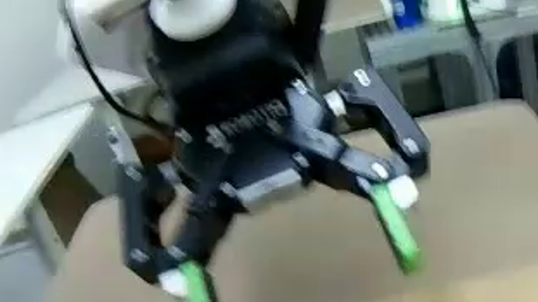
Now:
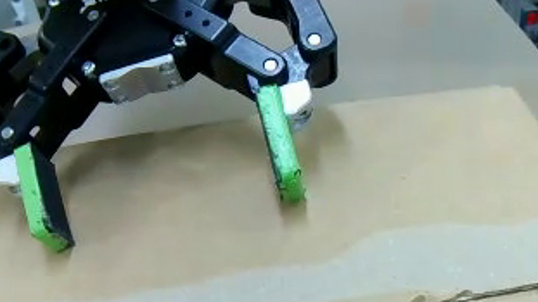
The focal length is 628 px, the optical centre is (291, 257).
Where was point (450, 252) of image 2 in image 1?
out of view
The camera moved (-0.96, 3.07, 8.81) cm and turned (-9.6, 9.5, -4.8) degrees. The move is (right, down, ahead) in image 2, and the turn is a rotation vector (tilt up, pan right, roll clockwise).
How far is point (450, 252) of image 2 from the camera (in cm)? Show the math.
In image 1: out of view, so can't triangulate
Depth ≈ 20.7 cm
